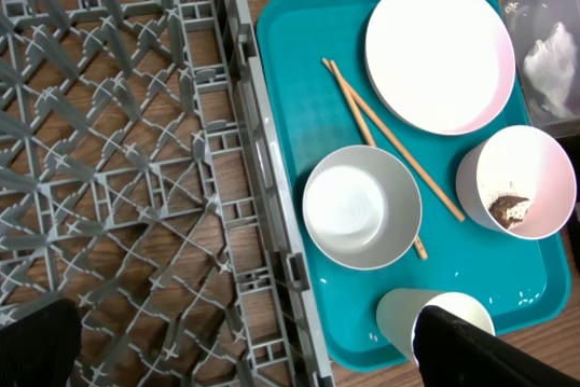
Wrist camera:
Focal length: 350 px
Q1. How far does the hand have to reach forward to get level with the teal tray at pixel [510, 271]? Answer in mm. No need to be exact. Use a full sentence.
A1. Depth-wise, along the approach, the teal tray at pixel [510, 271] lies in front of the fingers by 251 mm.

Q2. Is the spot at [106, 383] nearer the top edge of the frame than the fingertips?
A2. Nope.

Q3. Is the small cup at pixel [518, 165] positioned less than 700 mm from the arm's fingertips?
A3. Yep

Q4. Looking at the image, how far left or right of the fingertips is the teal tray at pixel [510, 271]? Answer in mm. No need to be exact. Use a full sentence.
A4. To line the gripper up with the teal tray at pixel [510, 271], it needs to move 302 mm right.

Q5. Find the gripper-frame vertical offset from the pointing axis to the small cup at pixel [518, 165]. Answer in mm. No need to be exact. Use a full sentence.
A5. The TCP, moving up or down in gripper coordinates to center on the small cup at pixel [518, 165], needs to go 72 mm down.

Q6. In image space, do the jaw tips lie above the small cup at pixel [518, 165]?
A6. Nope.

